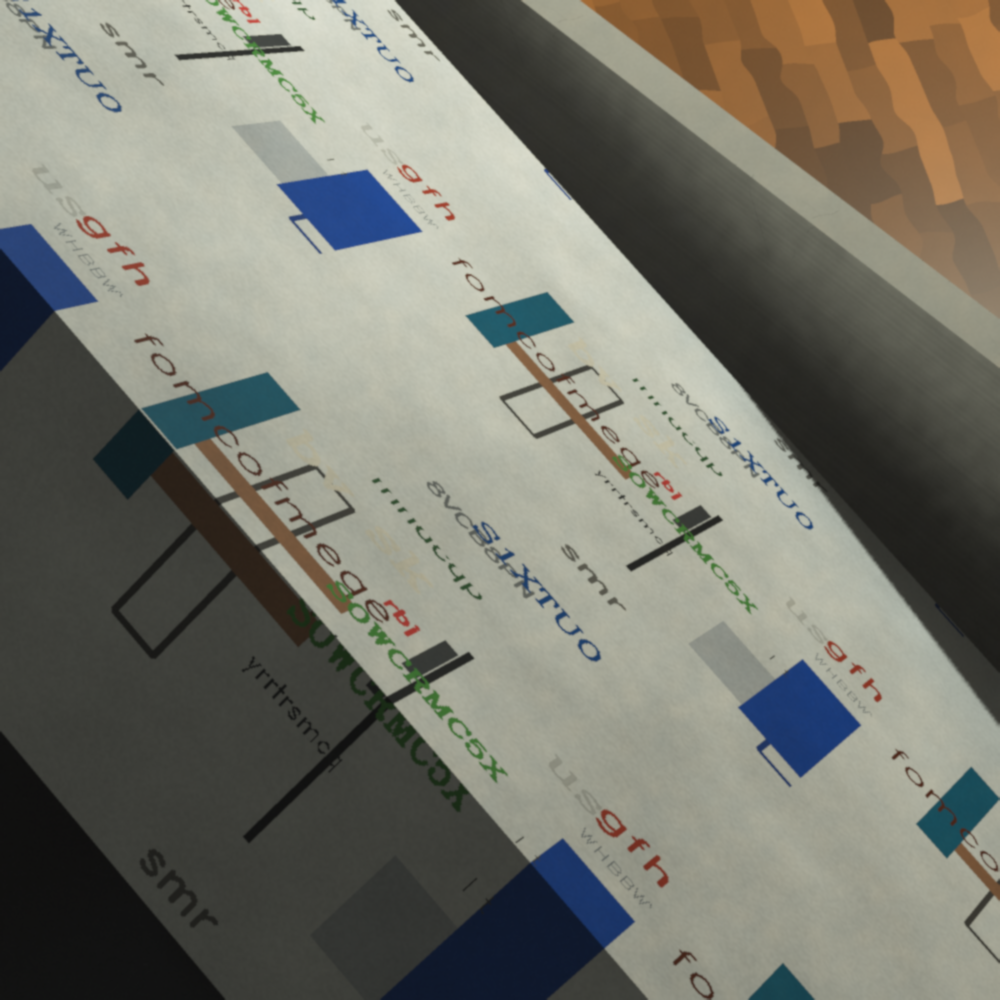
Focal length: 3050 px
Along the depth axis, point [857, 585] lies beyond point [473, 818] by 162 millimetres.
distance from point [857, 585] to point [815, 423] is roughly 79 millimetres
The depth at point [890, 656] is 571 millimetres.
Point [502, 942] has a depth from the camera of 424 millimetres.
